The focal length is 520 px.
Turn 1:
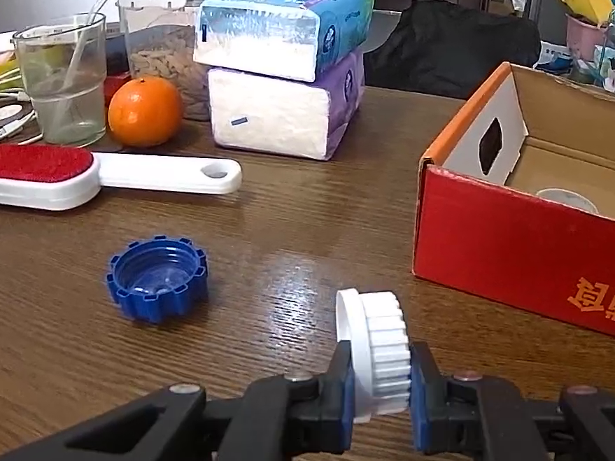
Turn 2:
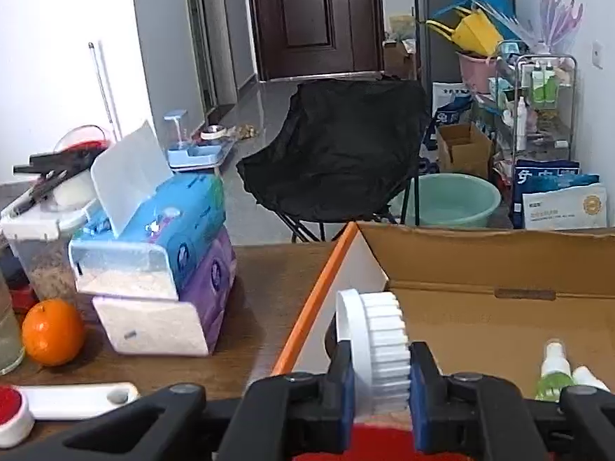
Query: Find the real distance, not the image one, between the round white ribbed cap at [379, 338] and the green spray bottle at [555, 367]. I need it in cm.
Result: 27.6 cm
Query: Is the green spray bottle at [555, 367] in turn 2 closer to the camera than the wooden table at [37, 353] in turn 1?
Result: no
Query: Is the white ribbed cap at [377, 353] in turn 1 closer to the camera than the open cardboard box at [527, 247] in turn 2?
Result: yes
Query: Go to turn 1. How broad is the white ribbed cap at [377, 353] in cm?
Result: 1.5 cm
